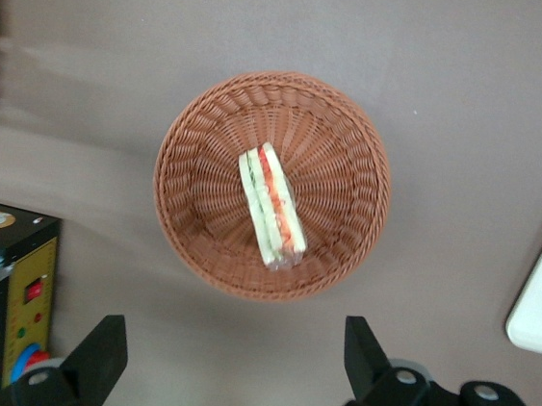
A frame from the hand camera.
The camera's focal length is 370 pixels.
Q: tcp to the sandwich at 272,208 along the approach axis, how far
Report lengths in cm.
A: 27.2 centimetres
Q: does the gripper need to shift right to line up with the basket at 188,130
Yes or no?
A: no
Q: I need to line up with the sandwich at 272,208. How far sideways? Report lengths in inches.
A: right by 0.8 inches
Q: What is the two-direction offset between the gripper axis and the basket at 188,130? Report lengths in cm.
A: left by 8.3 centimetres; up by 9.0 centimetres
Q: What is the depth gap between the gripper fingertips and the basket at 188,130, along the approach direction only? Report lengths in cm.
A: 31.7 centimetres
